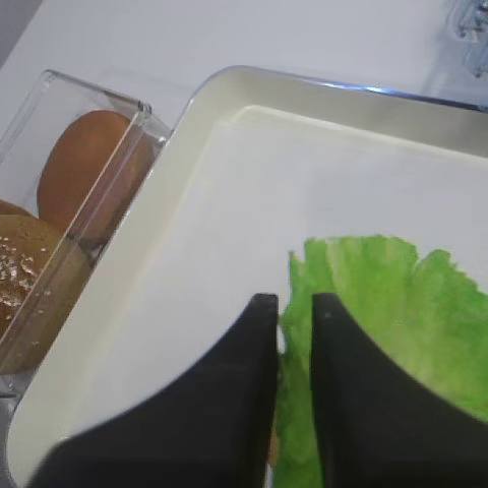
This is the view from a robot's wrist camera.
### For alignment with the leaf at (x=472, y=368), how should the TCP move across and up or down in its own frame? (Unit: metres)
right by 0.057 metres and down by 0.031 metres

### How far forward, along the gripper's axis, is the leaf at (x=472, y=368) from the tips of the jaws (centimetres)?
2.6 centimetres

